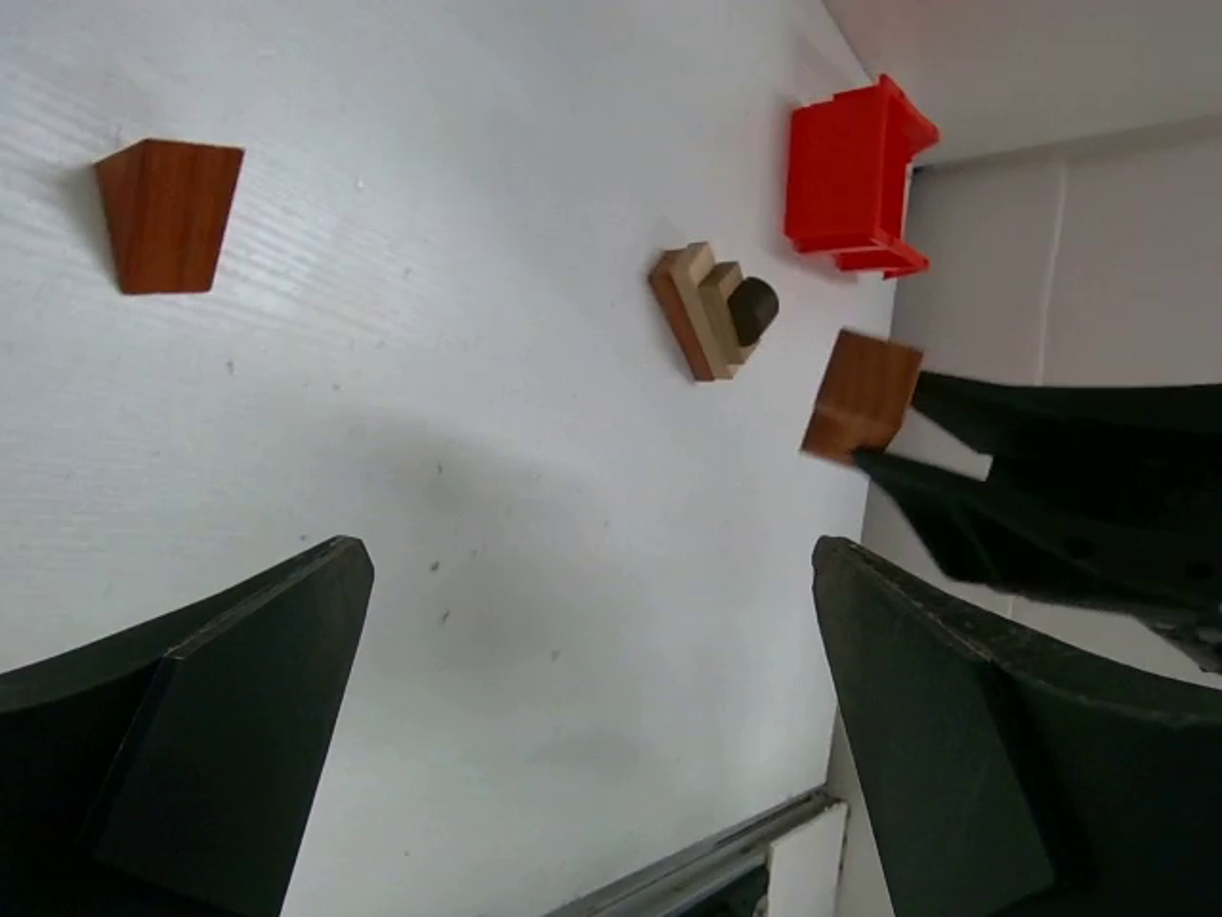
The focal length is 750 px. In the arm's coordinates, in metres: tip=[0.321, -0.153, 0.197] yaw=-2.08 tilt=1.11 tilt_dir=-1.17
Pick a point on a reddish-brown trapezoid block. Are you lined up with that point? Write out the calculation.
Reddish-brown trapezoid block: pixel (168, 214)
Going straight down, the gripper lands at: (196, 484)
Gap right in the picture ≈ -0.013 m
Gap up in the picture ≈ 0.088 m
Picture right, in the arm's axes = (cos(yaw), sin(yaw)) = (cos(-2.08), sin(-2.08)) = (-0.487, -0.873)
Picture up, in the arm's axes = (-sin(yaw), cos(yaw)) = (0.873, -0.487)
Move = gap right × picture right + gap up × picture up = -0.013 × (-0.487, -0.873) + 0.088 × (0.873, -0.487) = (0.083, -0.032) m
Target = tip + move = (0.321, -0.153) + (0.083, -0.032) = (0.404, -0.185) m
Distance to move = √(0.083² + (-0.032)²) = 0.089 m
Lined up (within 0.02 m)? 0.089 ≥ 0.02, so no
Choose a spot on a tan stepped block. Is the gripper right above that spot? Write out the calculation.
Tan stepped block: pixel (697, 316)
Going straight down, the gripper lands at: (196, 484)
Gap right in the picture ≈ 0.294 m
Gap up in the picture ≈ 0.078 m
Picture right, in the arm's axes = (cos(yaw), sin(yaw)) = (cos(-2.08), sin(-2.08)) = (-0.487, -0.873)
Picture up, in the arm's axes = (-sin(yaw), cos(yaw)) = (0.873, -0.487)
Move = gap right × picture right + gap up × picture up = 0.294 × (-0.487, -0.873) + 0.078 × (0.873, -0.487) = (-0.075, -0.295) m
Target = tip + move = (0.321, -0.153) + (-0.075, -0.295) = (0.246, -0.448) m
Distance to move = √((-0.075)² + (-0.295)²) = 0.304 m
Lined up (within 0.02 m)? 0.304 ≥ 0.02, so no
